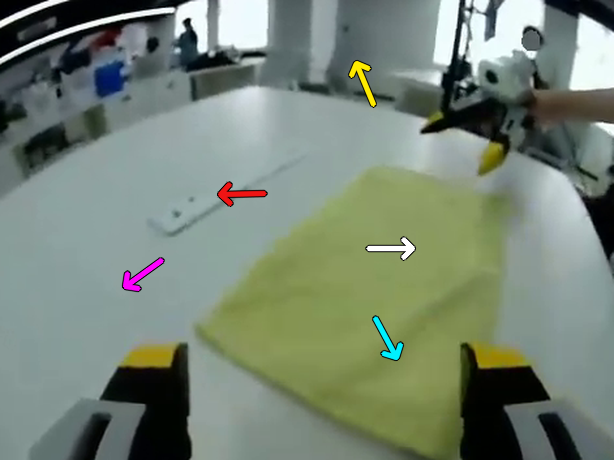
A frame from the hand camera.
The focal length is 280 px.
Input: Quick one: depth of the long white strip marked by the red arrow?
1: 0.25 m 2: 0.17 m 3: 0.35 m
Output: 3
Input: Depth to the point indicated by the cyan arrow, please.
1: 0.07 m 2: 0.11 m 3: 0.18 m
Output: 3
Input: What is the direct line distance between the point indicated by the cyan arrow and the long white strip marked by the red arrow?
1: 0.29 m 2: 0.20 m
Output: 1
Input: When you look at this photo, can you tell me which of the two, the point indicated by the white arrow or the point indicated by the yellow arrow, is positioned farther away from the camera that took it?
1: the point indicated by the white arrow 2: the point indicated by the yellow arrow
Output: 2
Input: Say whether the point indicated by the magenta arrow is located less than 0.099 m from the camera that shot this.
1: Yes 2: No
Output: 2
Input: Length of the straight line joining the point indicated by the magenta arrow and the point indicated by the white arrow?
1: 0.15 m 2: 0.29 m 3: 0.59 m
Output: 2
